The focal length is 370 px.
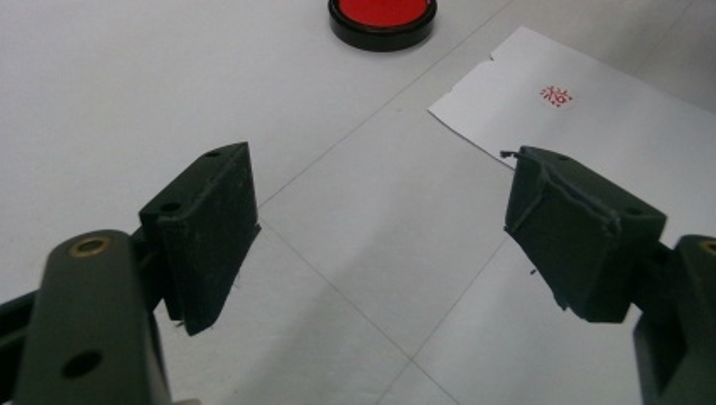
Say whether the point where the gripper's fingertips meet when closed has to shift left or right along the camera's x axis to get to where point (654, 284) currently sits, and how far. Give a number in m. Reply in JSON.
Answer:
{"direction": "right", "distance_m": 0.052}

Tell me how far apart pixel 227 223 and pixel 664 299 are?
3.59 inches

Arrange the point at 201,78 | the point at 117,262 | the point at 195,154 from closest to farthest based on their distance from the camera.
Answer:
the point at 117,262
the point at 195,154
the point at 201,78

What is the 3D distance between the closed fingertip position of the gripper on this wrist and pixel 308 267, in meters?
0.061

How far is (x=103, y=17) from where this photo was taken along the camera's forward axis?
0.243m

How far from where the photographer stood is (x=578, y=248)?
0.081 metres

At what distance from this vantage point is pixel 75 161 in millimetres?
182

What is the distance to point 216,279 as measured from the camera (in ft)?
0.270

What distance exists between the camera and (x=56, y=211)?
167mm

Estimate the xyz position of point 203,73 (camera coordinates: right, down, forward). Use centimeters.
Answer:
(-9.1, -7.6, 21.5)

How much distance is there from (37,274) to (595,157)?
0.260 m

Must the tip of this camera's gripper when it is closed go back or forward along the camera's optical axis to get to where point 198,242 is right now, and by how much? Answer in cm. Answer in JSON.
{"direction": "back", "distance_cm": 3.2}

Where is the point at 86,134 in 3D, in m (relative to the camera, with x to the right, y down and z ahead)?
(-0.143, -0.036, 0.191)

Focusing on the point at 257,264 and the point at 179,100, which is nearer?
the point at 257,264

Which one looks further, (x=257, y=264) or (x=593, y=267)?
(x=257, y=264)

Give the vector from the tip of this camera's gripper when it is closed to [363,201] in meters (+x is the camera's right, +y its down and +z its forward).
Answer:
(-0.002, 0.004, 0.062)

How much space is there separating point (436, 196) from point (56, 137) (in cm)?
19.8

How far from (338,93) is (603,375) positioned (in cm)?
17.6

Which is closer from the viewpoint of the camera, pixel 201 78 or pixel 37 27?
pixel 201 78

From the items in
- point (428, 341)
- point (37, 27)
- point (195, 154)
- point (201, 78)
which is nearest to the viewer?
point (428, 341)

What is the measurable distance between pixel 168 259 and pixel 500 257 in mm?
129

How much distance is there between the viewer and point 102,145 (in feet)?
0.613

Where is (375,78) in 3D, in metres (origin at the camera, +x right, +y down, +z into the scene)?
(0.010, -0.072, 0.213)

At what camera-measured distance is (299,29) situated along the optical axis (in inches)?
9.28

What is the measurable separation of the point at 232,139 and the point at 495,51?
165mm

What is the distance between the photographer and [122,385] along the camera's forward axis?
4.5 centimetres

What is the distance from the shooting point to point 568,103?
0.660 ft
